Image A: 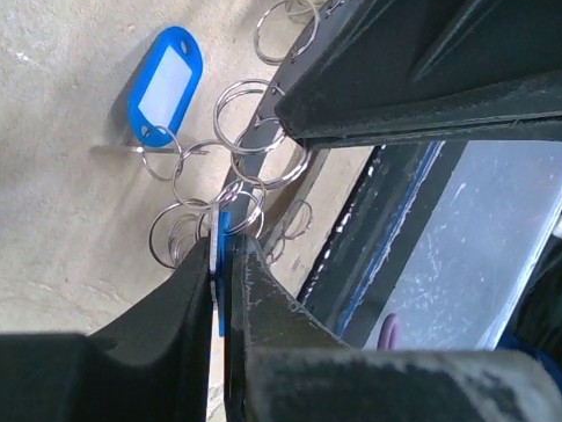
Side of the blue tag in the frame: left.
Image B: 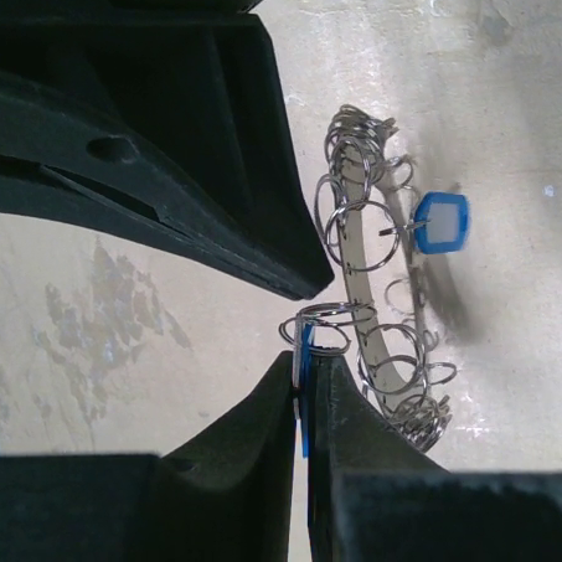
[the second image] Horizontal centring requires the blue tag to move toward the left.
